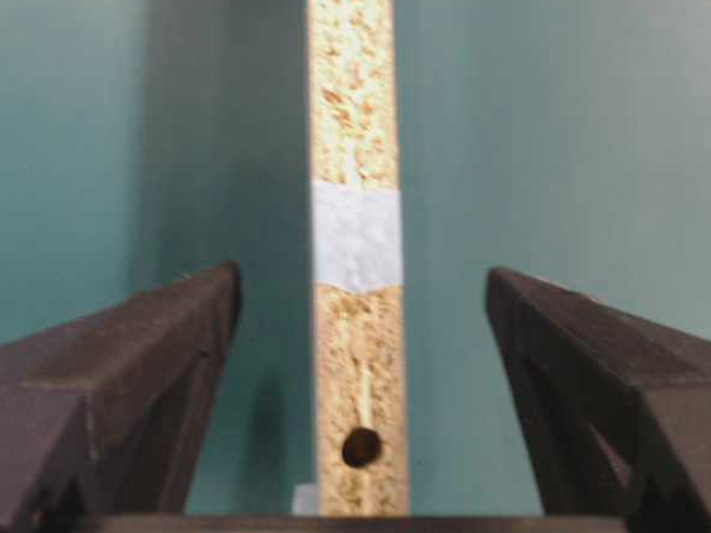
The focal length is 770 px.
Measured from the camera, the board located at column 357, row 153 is 113 mm away.
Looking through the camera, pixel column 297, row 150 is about 154 mm away.
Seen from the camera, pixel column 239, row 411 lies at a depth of 147 mm.
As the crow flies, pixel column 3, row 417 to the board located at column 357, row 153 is 62 mm.
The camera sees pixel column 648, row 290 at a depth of 157 mm.
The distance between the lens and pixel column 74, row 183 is 150 mm.
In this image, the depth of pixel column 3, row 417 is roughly 71 mm.
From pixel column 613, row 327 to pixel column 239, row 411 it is 75 mm.
